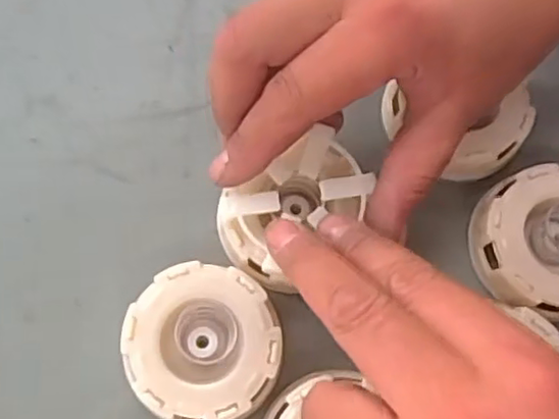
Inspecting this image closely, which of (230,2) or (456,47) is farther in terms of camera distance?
(230,2)

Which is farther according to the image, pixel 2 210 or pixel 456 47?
pixel 2 210

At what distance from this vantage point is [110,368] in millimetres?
267

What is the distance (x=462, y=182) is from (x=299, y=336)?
0.101 meters

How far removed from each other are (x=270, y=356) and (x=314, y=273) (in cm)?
5.3

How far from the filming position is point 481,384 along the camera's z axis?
178mm

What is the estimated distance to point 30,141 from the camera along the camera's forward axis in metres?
0.292

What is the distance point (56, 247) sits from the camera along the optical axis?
0.281 metres

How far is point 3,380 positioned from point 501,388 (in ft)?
0.628

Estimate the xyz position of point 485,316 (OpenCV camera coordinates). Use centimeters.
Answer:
(5.9, 3.1, 19.6)

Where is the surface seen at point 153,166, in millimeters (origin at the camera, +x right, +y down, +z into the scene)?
(-58, -20, 294)

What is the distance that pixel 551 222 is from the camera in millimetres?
283

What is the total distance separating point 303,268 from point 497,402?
0.074m

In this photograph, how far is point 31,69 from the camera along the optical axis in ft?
0.989

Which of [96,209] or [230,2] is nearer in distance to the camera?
[96,209]

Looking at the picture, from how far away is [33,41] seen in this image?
1.004ft

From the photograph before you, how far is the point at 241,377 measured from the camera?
0.821ft

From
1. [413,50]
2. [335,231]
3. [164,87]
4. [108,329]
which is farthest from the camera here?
[164,87]

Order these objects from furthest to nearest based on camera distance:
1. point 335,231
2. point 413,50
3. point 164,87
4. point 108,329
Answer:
point 164,87 → point 108,329 → point 335,231 → point 413,50

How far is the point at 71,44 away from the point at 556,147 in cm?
23.3

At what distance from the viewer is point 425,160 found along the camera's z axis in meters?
0.245

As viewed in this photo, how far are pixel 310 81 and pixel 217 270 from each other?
0.282 ft

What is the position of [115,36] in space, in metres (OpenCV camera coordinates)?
(-0.081, -0.086, 0.313)
